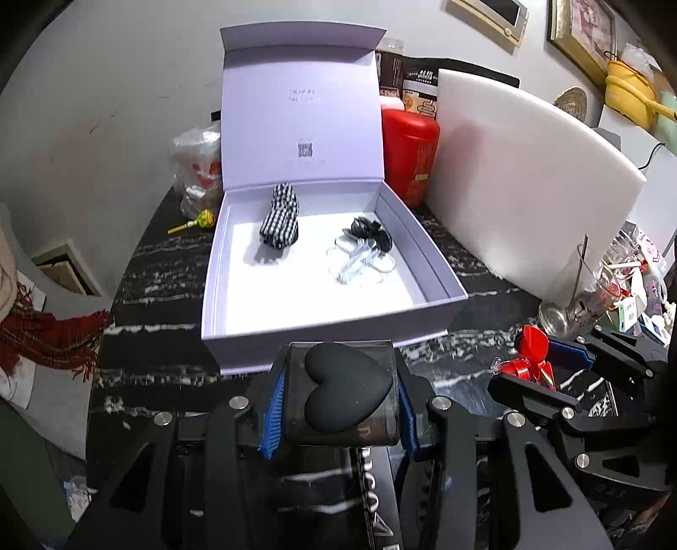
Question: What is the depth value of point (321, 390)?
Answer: 86 mm

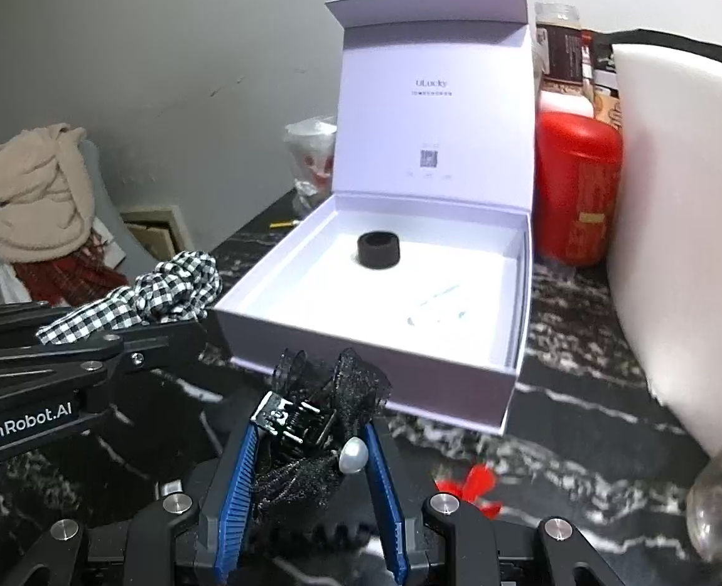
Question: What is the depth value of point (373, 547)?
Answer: 183 mm

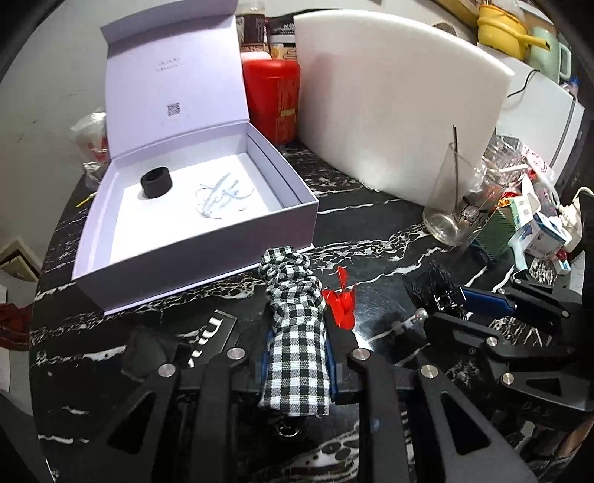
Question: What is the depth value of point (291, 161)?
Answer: 339 mm

